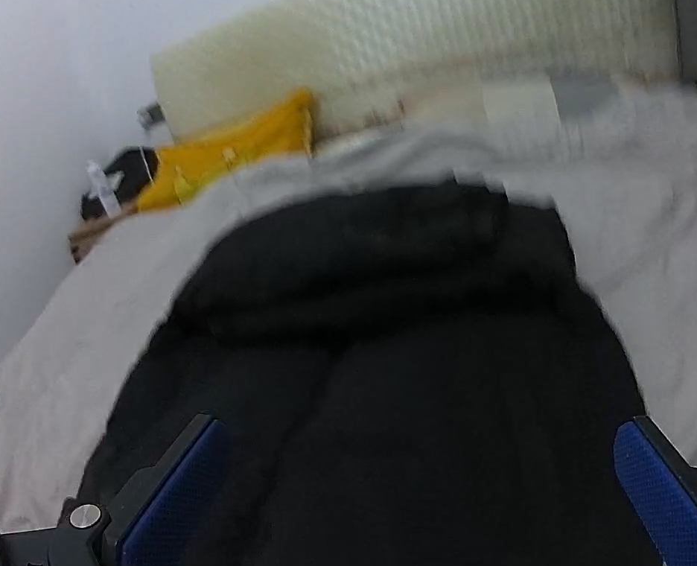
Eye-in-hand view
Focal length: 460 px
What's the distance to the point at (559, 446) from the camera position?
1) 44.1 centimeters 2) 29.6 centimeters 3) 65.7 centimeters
2
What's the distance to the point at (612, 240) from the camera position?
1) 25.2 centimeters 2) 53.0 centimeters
2
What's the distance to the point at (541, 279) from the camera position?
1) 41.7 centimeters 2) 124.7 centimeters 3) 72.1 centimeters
1
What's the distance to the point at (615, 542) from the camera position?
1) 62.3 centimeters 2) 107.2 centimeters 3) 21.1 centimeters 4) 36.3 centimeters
3
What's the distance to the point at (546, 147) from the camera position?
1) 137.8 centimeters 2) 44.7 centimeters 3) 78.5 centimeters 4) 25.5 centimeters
3
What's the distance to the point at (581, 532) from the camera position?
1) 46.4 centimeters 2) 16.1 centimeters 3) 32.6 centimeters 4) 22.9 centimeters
4
